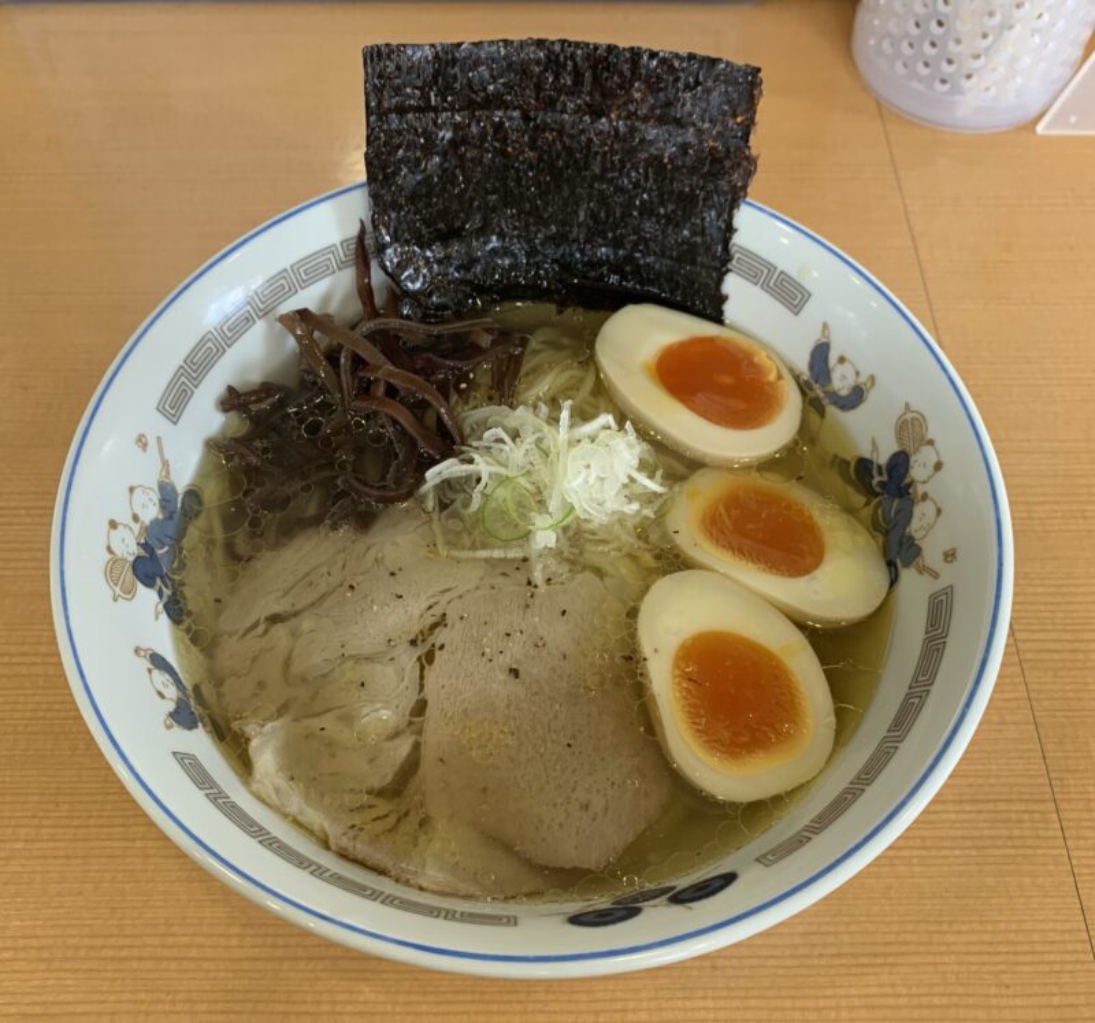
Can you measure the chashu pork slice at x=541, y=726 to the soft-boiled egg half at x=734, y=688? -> 0.044 metres.
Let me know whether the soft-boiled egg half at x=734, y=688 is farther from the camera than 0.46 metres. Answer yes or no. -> No.
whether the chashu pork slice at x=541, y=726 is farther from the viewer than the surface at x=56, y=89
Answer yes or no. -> No.
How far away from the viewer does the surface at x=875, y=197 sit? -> 0.395 metres.
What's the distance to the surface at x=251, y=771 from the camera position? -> 0.272 metres.
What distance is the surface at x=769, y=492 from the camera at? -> 0.314 metres.
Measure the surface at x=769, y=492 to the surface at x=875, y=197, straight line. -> 0.133 metres.
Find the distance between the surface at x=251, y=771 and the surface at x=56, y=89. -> 0.270 metres.
